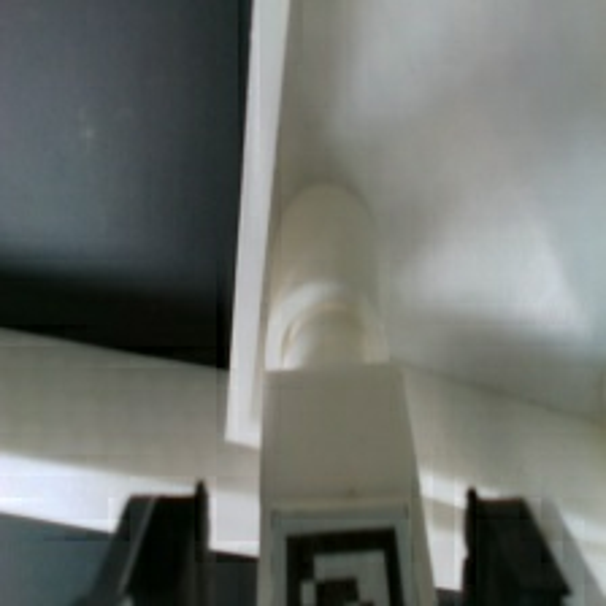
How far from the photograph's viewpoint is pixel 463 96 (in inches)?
4.44

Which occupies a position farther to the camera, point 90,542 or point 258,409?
point 90,542

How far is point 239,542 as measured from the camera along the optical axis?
5.87 inches

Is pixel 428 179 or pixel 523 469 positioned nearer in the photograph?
pixel 428 179

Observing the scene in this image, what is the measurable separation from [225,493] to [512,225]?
0.101 metres

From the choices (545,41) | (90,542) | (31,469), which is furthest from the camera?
(90,542)

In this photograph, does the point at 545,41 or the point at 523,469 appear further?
the point at 523,469

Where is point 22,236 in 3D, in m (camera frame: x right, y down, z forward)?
(-0.094, -0.011, 0.142)

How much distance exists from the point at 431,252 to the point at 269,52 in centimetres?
6.7

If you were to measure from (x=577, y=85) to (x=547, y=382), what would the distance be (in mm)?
66

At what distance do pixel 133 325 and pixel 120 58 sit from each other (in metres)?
0.058

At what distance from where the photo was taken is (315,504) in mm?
69

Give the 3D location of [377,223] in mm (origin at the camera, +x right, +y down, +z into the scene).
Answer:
(21, -13, 129)

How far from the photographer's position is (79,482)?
141 mm

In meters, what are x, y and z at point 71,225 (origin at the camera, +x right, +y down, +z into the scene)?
(-0.076, -0.013, 0.139)

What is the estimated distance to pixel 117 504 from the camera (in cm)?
14.4

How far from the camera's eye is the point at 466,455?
141 millimetres

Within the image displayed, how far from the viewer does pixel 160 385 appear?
0.508 ft

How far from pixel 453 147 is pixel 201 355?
96 mm

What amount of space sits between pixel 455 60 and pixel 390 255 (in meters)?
0.038

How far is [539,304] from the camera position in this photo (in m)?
0.139

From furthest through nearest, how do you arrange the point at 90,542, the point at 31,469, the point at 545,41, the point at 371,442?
the point at 90,542, the point at 31,469, the point at 545,41, the point at 371,442

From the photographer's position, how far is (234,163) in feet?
0.419
